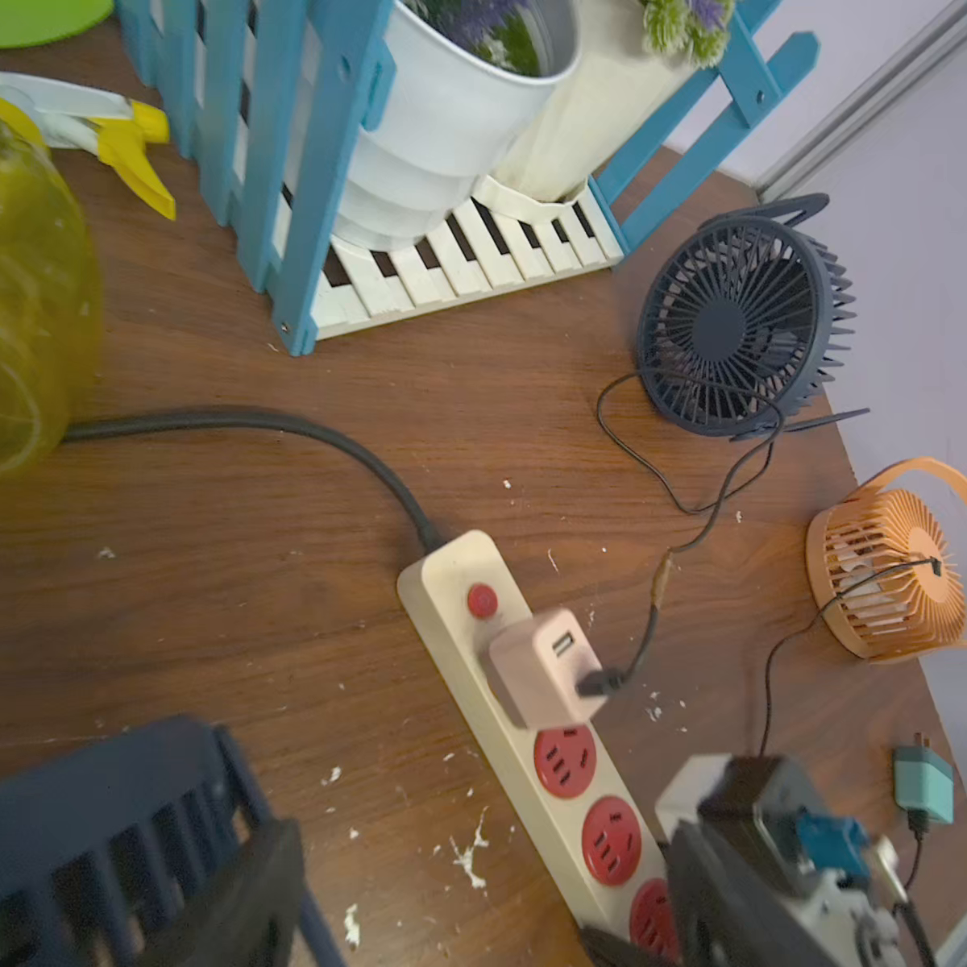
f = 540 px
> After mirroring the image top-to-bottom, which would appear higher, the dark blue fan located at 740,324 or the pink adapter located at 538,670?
the pink adapter
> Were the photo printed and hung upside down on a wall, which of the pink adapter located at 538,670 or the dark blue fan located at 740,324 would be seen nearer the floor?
the dark blue fan
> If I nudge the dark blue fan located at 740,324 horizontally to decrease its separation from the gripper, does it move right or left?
left
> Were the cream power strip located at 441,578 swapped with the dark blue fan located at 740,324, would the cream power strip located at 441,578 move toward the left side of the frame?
no
